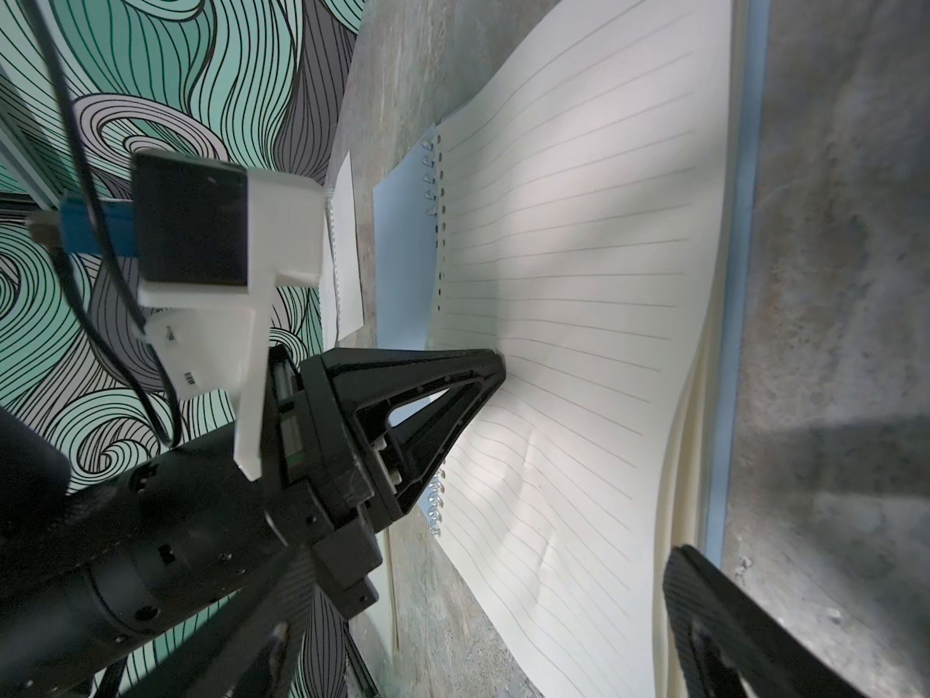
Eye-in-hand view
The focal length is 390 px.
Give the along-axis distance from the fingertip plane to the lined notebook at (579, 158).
around 9.7 centimetres

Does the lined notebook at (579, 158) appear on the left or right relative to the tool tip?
right

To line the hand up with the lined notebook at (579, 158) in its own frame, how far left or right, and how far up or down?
right 3.6 centimetres; up 8.1 centimetres

